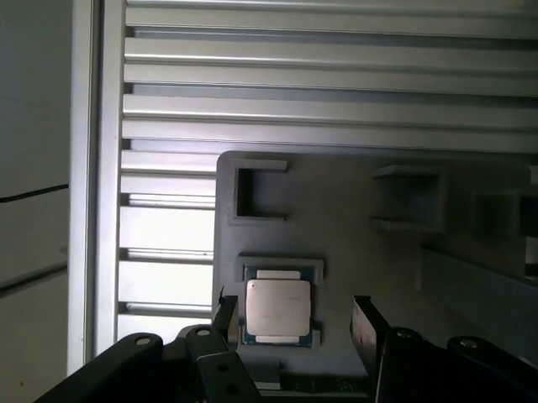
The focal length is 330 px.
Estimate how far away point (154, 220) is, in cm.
23.9
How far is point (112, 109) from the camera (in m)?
0.24
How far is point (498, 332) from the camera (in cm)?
14.7
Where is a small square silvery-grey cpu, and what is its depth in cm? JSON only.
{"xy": [277, 302], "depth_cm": 21.6}
